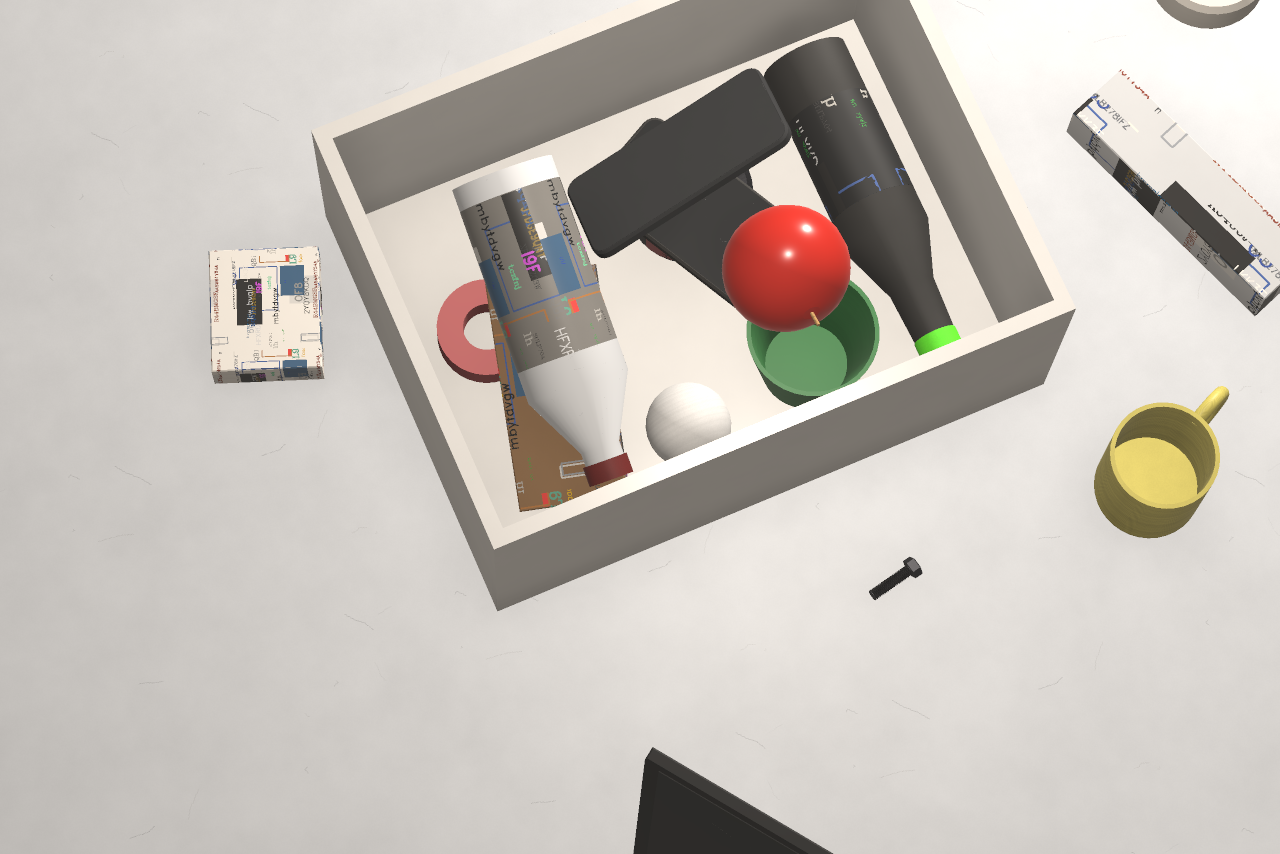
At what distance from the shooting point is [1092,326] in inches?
104.57

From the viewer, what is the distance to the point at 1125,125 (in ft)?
8.709

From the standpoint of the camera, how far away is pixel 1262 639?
259.9 cm

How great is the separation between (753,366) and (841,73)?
0.206m

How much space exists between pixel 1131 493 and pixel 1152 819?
216mm

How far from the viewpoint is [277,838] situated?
2.549 metres

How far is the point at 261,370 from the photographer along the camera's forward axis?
8.551ft

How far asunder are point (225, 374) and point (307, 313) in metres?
0.068

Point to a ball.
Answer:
(686, 419)

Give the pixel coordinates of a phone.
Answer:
(678, 163)

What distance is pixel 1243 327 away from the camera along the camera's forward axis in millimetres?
2658

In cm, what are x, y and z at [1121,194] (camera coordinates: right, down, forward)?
(33.0, -15.9, 268.2)

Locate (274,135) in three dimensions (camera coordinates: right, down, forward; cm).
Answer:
(-25.0, -19.9, 268.0)

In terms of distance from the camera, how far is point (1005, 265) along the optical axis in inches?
101.16

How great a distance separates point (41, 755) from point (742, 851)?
59.8 centimetres

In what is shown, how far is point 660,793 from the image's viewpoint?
84.47 inches

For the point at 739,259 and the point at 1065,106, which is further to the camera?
the point at 1065,106

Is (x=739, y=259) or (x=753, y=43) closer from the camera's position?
(x=739, y=259)
